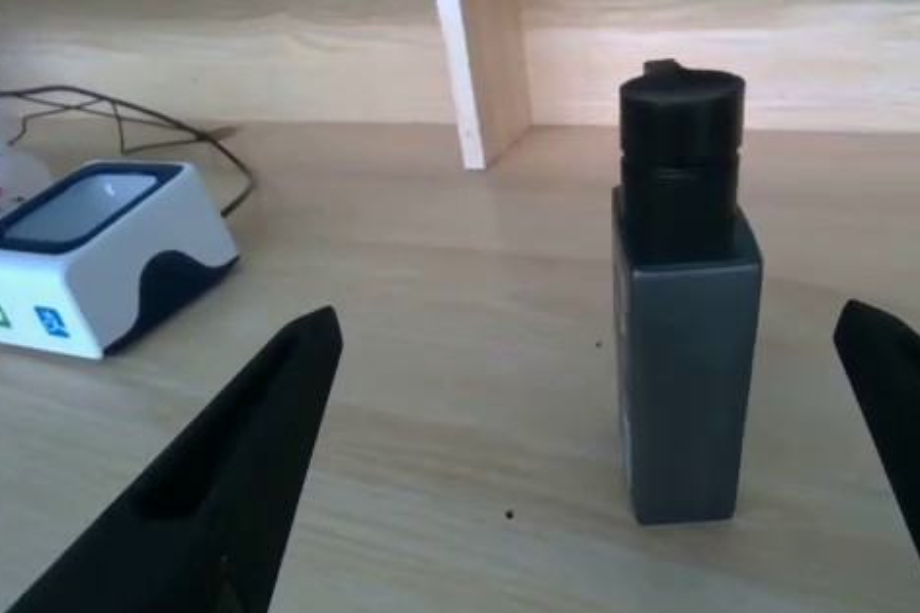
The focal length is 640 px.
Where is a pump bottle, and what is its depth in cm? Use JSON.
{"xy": [684, 371], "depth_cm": 17.7}
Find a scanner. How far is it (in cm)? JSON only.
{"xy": [92, 254], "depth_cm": 32.2}
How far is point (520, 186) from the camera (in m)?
0.450
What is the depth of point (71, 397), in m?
0.320
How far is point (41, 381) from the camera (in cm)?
33.3
